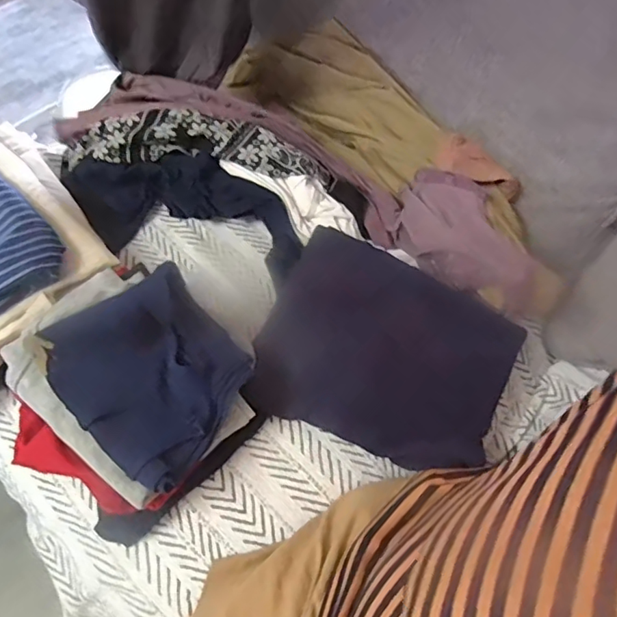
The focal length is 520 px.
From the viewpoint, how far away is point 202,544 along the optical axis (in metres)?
0.481

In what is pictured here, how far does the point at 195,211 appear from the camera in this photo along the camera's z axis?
0.641 meters

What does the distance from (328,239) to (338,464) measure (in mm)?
236

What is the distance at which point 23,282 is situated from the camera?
0.511 meters

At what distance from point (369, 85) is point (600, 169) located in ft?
0.911

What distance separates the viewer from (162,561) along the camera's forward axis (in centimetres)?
47.2

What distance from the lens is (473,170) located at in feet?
1.943

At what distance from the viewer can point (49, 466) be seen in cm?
46.6

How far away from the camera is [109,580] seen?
0.474 meters

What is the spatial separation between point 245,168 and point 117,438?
34.8 cm

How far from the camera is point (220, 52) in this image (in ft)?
1.902

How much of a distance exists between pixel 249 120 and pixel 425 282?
296 mm

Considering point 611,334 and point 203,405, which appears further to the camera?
point 611,334

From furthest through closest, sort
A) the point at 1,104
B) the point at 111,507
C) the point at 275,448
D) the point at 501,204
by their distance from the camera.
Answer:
1. the point at 1,104
2. the point at 501,204
3. the point at 275,448
4. the point at 111,507

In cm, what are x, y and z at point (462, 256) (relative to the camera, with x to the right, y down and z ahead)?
(16.4, -5.5, 56.2)

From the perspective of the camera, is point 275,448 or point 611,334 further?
point 611,334

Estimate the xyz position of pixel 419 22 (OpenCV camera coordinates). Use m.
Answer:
(0.121, -0.313, 0.573)

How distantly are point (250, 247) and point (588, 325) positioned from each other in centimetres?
41.7

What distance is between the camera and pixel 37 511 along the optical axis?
1.690 ft

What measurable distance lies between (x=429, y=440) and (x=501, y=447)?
12.9 centimetres

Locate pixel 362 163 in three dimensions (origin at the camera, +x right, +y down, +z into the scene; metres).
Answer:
(0.069, -0.185, 0.670)

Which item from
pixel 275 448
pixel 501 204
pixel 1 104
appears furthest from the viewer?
pixel 1 104

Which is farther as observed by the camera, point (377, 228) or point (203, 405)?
point (377, 228)
